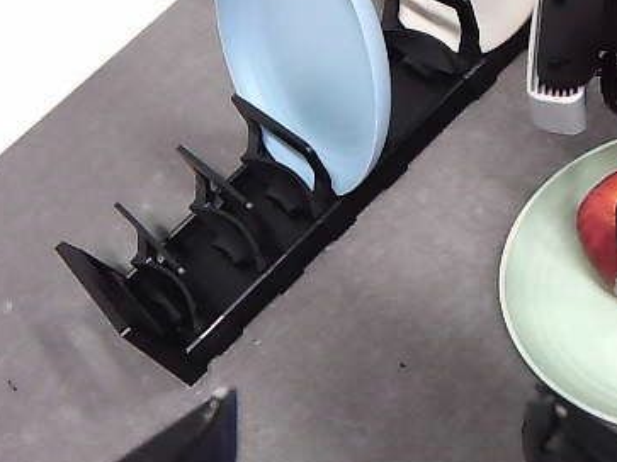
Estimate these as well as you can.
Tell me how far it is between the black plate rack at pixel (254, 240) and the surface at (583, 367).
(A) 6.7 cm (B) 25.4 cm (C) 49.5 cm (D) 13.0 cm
B
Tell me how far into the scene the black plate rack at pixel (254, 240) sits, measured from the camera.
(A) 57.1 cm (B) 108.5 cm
A
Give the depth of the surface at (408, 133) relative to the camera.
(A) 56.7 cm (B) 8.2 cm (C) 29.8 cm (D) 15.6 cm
A
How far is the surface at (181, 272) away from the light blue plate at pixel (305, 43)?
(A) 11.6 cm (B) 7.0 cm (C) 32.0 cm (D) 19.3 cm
D
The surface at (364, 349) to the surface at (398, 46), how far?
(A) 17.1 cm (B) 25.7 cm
B
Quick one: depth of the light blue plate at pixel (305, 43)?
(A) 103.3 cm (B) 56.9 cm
B
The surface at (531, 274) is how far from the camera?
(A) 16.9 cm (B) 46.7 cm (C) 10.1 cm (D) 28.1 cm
B
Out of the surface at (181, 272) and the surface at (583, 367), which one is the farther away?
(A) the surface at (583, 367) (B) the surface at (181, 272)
B
